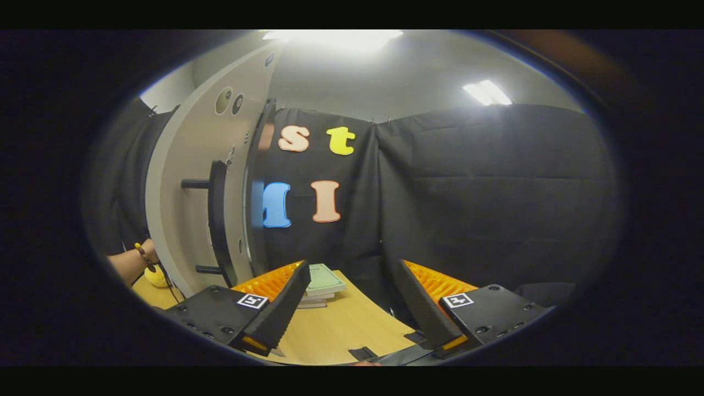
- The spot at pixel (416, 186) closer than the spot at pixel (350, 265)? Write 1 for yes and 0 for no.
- 1
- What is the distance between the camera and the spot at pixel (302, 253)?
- 97.9 centimeters
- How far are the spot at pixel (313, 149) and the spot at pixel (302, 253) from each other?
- 67.2 centimeters
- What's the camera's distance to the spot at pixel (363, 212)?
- 103.9 centimeters
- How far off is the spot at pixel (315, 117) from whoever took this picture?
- 95.3 centimeters
